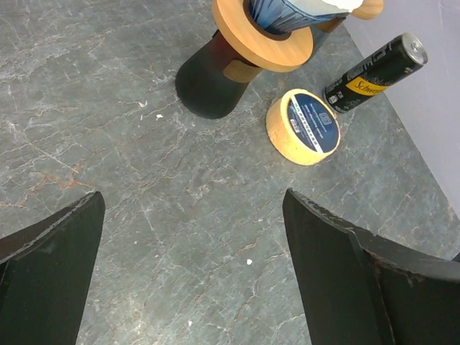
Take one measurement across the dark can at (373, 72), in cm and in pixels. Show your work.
True size ~ 5.4 cm
Opposite edges: (365, 58), (384, 89)
Size in pixels = sqrt((384 - 365)**2 + (89 - 58)**2) = 36 px
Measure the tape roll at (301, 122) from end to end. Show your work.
True size ~ 10.3 cm
Opposite edges: (276, 101), (329, 154)
Size in pixels = sqrt((329 - 276)**2 + (154 - 101)**2) = 75 px
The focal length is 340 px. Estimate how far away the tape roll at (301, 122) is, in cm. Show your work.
Distance from the camera = focal length * true size / size in pixels = 340 * 10.3 / 75 = 46.7 cm
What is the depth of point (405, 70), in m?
0.47
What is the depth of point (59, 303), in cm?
9.8
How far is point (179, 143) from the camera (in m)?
0.41
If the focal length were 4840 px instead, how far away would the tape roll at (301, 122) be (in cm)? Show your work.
Distance from the camera = focal length * true size / size in pixels = 4840 * 10.3 / 75 = 664.7 cm
